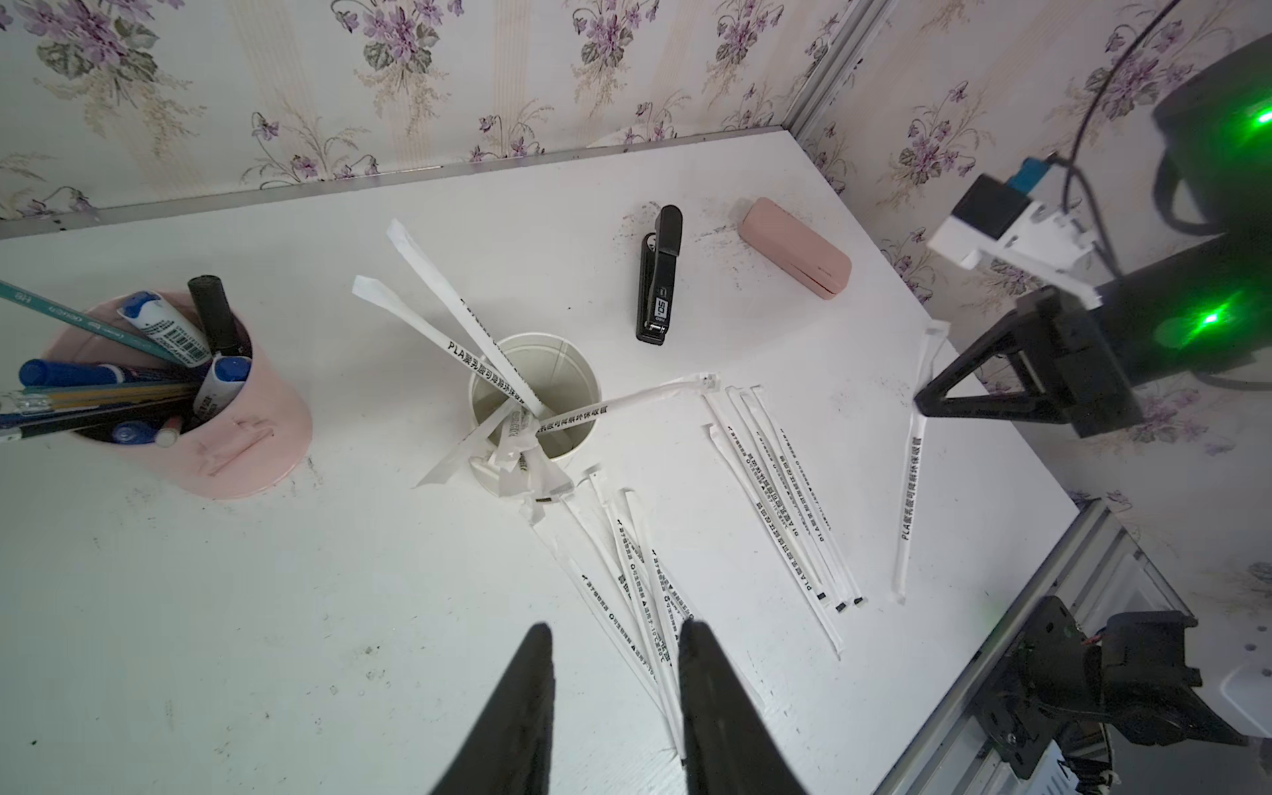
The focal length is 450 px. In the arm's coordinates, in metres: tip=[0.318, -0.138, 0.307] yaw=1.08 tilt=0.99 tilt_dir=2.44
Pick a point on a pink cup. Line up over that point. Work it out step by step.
Pink cup: at (245, 448)
Spot straight below the gripper: (510, 645)
Gap right in the image ≈ -0.182 m
Gap up in the image ≈ 0.103 m
Image right, in the arm's axes = (cos(yaw), sin(yaw)) = (cos(1.08), sin(1.08)) = (0.471, 0.882)
Image up, in the arm's axes = (-sin(yaw), cos(yaw)) = (-0.882, 0.471)
Move = gap right · image right + gap up · image up = -0.182 · (0.471, 0.882) + 0.103 · (-0.882, 0.471) = (-0.177, -0.112) m
Target = tip + move = (0.318, -0.138) + (-0.177, -0.112) = (0.141, -0.250) m
Distance to move = √((-0.177)² + (-0.112)²) = 0.209 m
Lined up to begin with (within 0.02 m)? 0.209 ≥ 0.02, so no
